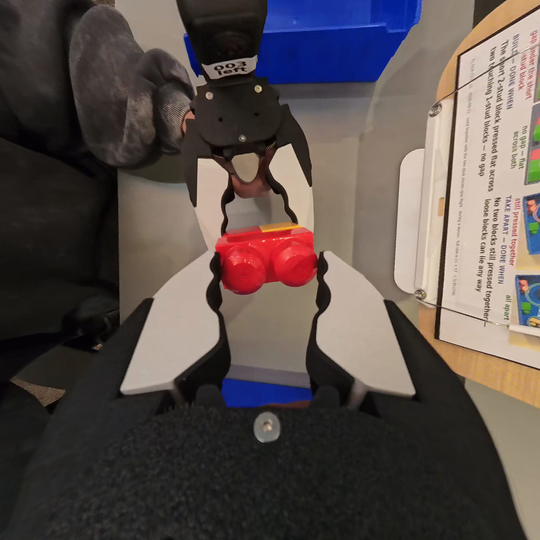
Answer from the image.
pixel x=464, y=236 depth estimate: 9 in
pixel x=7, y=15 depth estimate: 10 in
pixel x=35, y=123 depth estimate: 12 in
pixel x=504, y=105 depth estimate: 8 in
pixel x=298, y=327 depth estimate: 15 in
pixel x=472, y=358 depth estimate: 9 in
